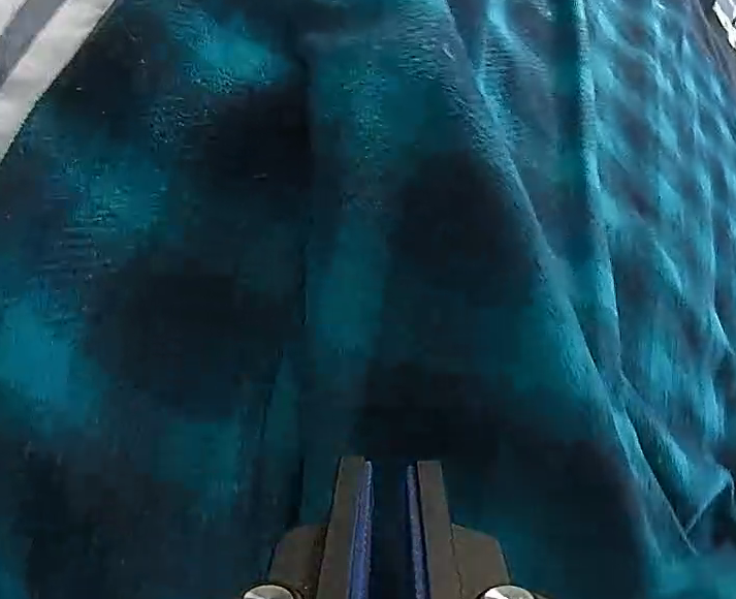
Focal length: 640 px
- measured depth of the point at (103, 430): 5.1 inches
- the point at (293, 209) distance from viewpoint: 6.6 inches
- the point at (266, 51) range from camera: 7.0 inches
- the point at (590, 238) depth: 9.0 inches
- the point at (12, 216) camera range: 5.1 inches
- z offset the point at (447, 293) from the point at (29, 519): 1.8 inches
